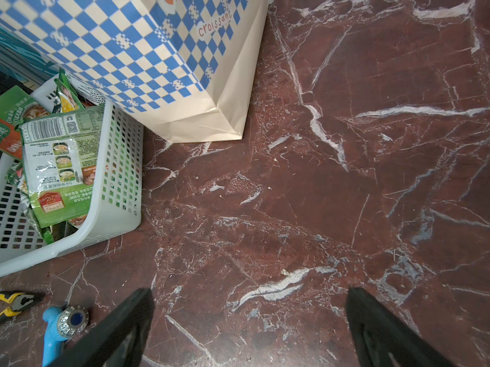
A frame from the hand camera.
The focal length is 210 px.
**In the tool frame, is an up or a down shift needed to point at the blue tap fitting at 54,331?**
down

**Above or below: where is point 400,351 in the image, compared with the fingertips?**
below

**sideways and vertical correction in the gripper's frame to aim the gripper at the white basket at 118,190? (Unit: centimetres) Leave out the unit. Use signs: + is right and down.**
(-18.9, 5.7)

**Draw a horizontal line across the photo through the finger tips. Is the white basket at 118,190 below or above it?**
above

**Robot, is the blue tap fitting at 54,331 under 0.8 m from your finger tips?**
yes

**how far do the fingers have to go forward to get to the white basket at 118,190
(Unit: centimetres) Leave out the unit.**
19.6

